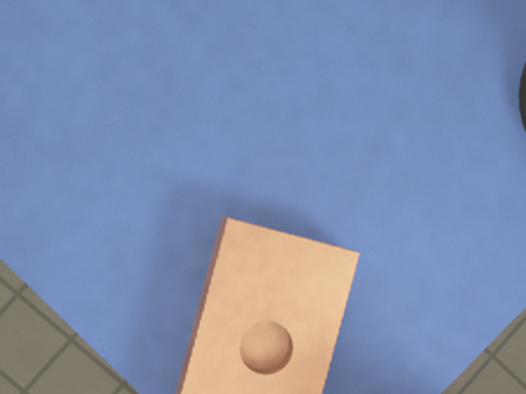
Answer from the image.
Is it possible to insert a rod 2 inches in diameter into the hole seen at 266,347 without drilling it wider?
No.
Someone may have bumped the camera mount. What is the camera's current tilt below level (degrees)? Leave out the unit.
81
